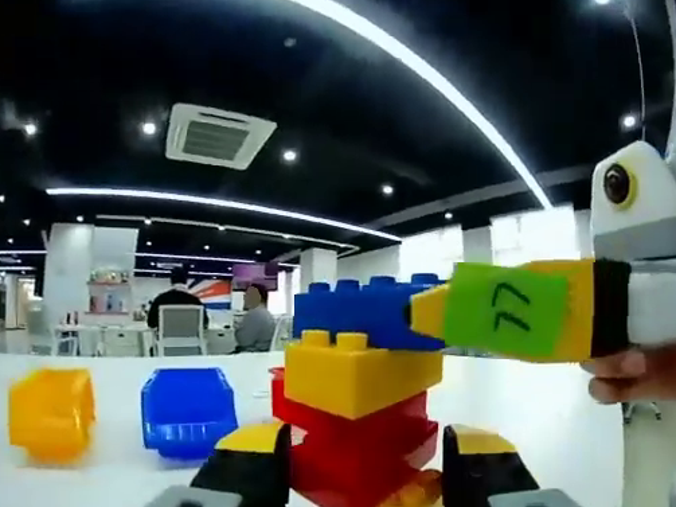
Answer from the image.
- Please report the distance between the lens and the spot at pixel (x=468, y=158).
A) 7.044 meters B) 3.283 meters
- B
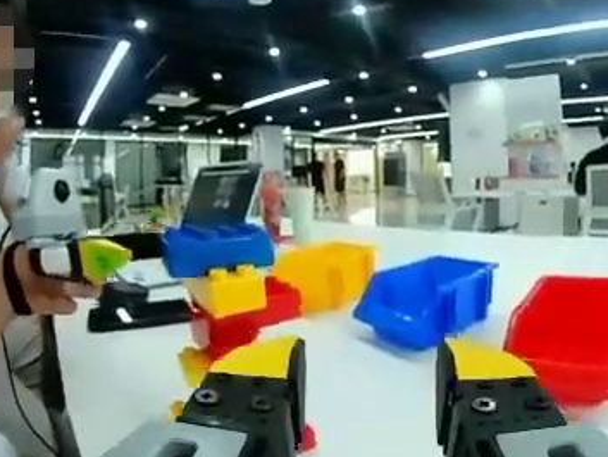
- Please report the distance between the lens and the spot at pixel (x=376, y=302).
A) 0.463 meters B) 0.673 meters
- A
